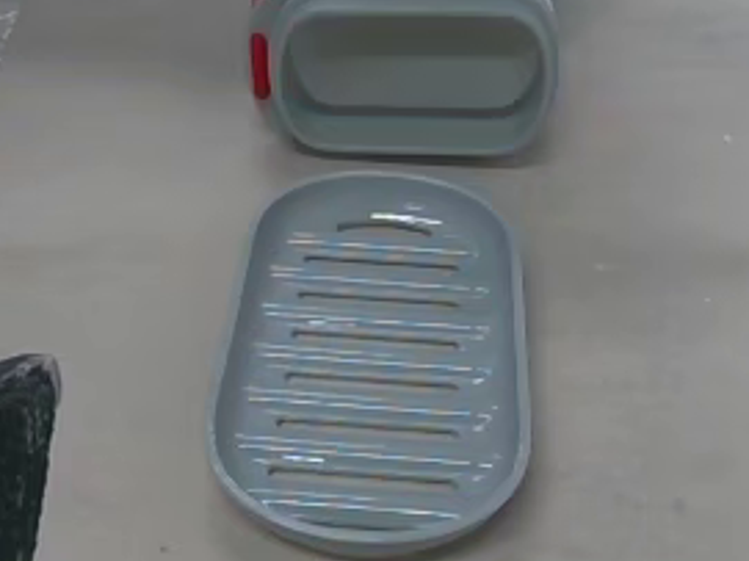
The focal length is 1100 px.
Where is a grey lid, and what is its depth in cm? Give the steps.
Pixel: (371, 429)
Endpoints: (222, 364), (526, 364)
Size in pixels = 526 - 222 = 304 px
Physical size ≈ 6.2 cm
Depth = focal length · physical size / size in pixels = 1100 · 6.2 / 304 = 22.4 cm
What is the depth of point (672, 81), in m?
0.315
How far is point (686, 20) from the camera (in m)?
0.341
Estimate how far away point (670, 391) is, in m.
0.224
